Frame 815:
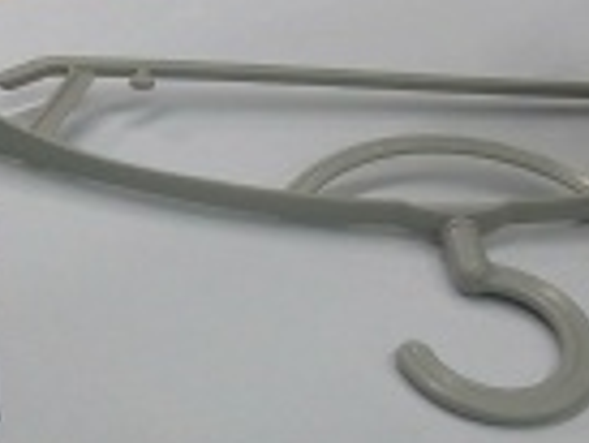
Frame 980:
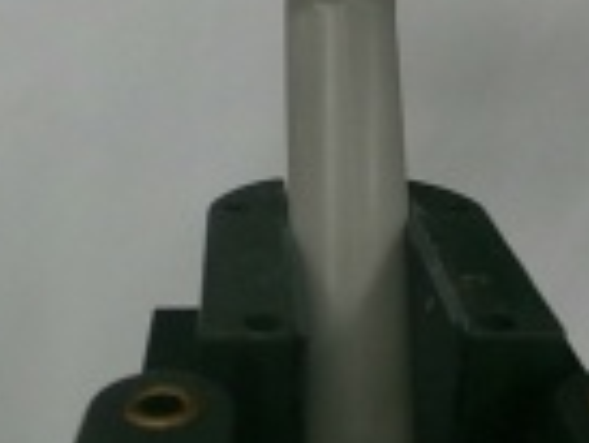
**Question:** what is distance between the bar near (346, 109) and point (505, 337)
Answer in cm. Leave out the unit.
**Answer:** 4.2

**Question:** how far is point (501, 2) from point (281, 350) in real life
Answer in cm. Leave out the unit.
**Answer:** 39.2

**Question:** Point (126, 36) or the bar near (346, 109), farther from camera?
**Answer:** point (126, 36)

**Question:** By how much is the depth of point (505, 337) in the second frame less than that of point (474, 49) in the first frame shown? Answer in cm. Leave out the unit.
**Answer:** 38.7

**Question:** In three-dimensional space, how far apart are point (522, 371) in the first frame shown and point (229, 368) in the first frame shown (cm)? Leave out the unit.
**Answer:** 8.8

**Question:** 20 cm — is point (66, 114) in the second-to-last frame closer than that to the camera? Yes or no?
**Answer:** No

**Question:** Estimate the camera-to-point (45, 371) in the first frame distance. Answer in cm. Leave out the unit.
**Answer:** 26.9

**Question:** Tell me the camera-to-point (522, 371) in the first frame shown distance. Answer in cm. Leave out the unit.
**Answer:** 28.4

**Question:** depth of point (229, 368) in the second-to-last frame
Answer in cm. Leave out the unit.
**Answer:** 27.7

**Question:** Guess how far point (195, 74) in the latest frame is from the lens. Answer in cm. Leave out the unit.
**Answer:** 38.4

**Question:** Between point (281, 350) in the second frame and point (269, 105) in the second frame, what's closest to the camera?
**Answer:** point (281, 350) in the second frame

